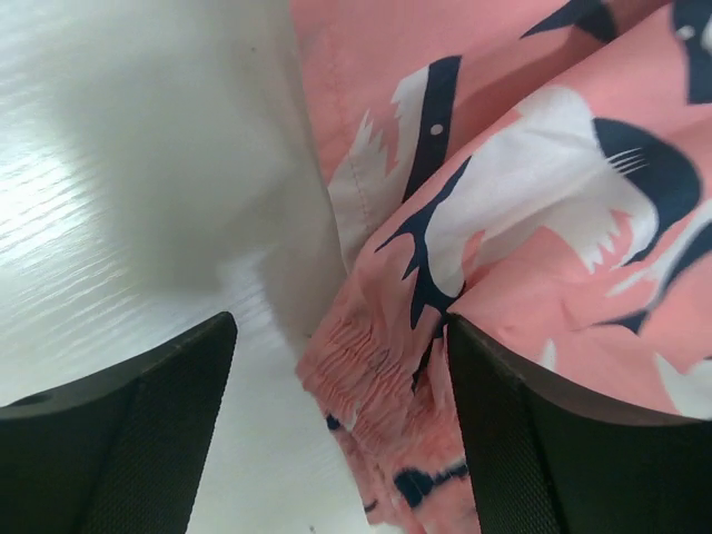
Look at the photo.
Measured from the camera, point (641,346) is 19.5 cm away.
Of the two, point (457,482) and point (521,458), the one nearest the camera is point (521,458).
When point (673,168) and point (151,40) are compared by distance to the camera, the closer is point (151,40).
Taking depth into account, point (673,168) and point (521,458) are 12.7 cm apart.
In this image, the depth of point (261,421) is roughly 18.9 cm.
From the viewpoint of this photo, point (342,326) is 15.9 cm away.
